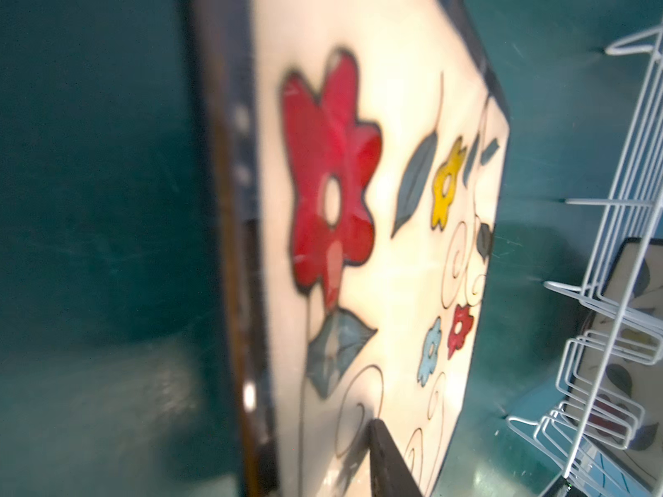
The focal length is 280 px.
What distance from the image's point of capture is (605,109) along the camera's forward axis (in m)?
0.252

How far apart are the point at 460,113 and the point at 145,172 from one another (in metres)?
0.124

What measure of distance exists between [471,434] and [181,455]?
0.273 meters

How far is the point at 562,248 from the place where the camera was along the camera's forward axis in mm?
281

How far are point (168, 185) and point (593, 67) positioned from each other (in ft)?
0.989

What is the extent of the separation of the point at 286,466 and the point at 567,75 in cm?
27.7

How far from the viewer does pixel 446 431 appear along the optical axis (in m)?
0.222

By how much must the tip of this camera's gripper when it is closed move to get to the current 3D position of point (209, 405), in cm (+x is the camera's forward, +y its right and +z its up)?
(2.2, -4.9, -0.2)

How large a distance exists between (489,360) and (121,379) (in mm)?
272

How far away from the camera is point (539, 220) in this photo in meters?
0.237

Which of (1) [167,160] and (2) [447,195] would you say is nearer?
(1) [167,160]

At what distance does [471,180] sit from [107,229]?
0.529 ft

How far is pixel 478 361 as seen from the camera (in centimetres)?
23.5

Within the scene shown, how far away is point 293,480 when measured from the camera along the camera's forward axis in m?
0.104

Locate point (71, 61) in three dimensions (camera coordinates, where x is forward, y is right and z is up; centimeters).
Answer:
(7.4, -6.6, 4.4)

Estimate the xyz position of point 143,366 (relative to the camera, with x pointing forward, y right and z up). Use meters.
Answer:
(0.095, -0.067, -0.039)

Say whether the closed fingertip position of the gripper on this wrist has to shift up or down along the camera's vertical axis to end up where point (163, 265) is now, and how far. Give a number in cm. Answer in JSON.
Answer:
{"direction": "up", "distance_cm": 5.3}

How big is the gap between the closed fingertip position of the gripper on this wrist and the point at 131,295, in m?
0.078

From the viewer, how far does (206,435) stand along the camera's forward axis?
0.113 metres

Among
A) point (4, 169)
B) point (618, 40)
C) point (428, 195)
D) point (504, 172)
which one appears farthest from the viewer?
point (618, 40)

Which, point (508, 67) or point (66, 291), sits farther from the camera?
point (508, 67)

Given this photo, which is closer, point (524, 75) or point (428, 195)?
point (428, 195)

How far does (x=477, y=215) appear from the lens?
6.75 inches

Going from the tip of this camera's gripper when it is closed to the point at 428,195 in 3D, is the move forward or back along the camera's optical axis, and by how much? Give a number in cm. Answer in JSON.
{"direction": "forward", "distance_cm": 2.5}

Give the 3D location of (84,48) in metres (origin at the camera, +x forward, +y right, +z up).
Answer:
(0.075, -0.063, 0.048)

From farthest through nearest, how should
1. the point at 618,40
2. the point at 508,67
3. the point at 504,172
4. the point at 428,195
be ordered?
the point at 618,40 > the point at 504,172 > the point at 508,67 > the point at 428,195

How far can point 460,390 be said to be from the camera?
22.2 cm
